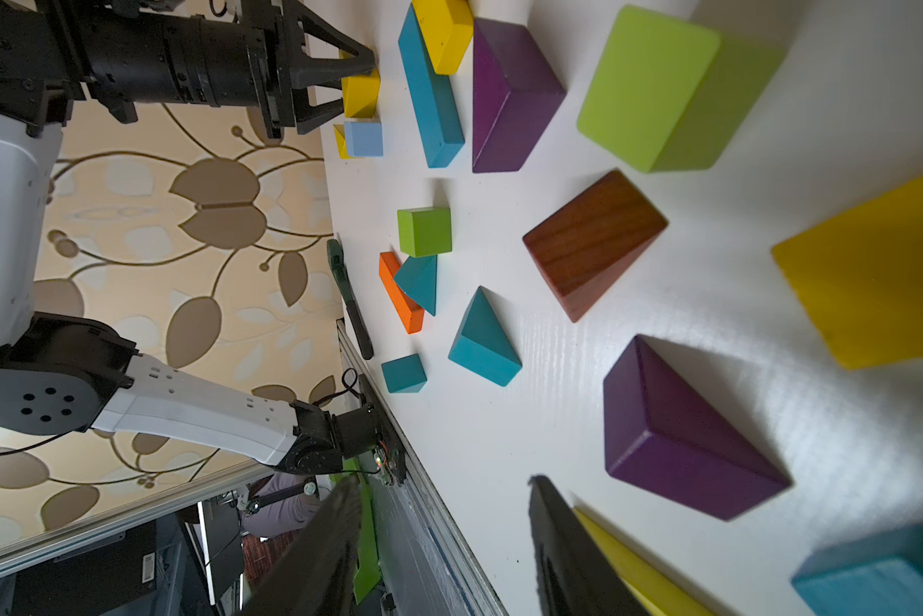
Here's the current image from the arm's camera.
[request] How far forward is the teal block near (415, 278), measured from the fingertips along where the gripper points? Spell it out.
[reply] Eight inches.
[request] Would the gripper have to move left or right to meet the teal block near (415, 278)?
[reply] Left.
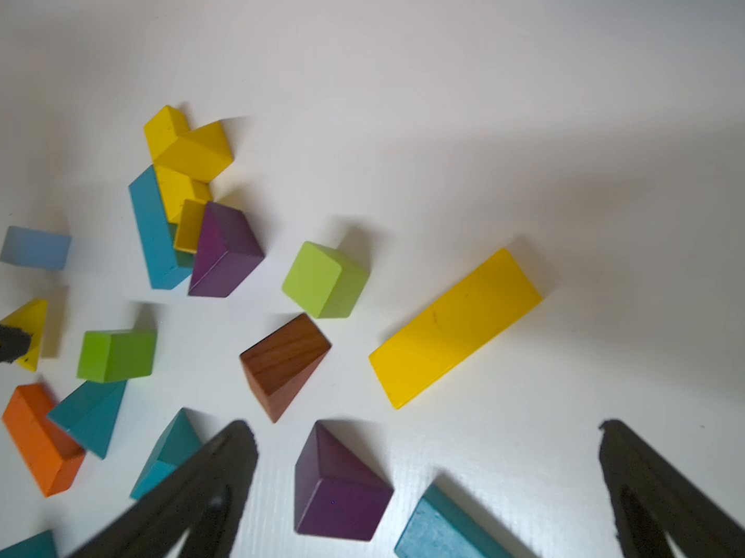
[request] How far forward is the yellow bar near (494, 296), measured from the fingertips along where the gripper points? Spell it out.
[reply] Three inches.
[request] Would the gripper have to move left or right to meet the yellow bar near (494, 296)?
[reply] Right.
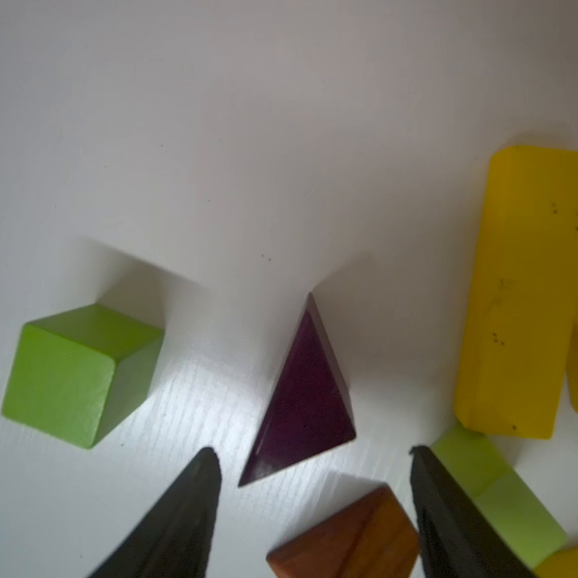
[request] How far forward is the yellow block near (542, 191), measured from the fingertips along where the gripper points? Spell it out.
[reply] Two inches.
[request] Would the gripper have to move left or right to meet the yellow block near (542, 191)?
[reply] Right.
